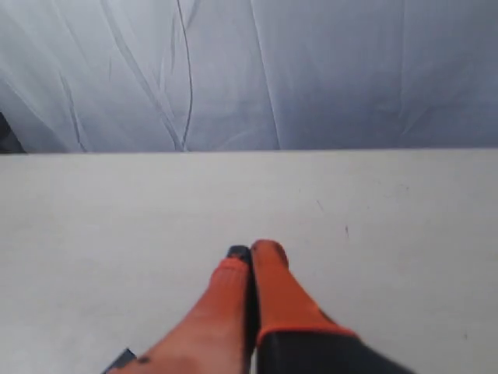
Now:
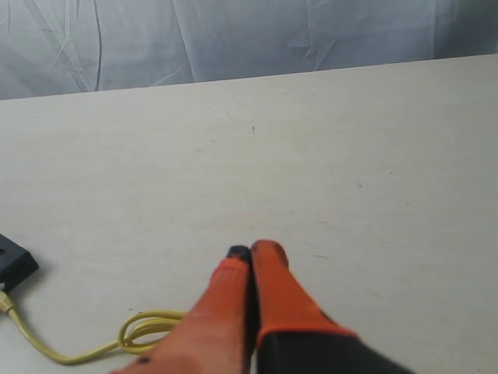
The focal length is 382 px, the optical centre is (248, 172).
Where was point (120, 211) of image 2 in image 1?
hidden
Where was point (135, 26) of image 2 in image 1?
[225, 84]
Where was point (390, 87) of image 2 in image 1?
[491, 186]
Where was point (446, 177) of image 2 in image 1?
out of view
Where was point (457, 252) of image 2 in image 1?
out of view
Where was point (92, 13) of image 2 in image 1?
[187, 72]
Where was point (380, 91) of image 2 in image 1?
[480, 191]
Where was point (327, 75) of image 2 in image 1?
[420, 157]
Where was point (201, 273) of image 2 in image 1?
out of view
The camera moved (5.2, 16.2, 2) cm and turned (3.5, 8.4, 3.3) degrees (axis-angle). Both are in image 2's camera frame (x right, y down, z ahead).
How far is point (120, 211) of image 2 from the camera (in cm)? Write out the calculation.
Same point in image 1: hidden, so can't triangulate
Estimated depth ≈ 41.9 cm
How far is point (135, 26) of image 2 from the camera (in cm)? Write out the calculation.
Same point in image 1: (225, 84)
Lens distortion: small
Without the rotation = (225, 84) rotated by (-3.5, -8.4, -3.3) degrees = (164, 110)
Parallax in y = 110 − 26 = 84 px
Pixels from centre = 110 − 172 = -62 px
Depth = (focal length × move down − pixels from centre × move ahead) ÷ parallax = (382 × 16.2 − (-62) × 2) ÷ 84 = (6188.4 − (-124)) ÷ 84 = 6312.4 ÷ 84 = 75.1 cm
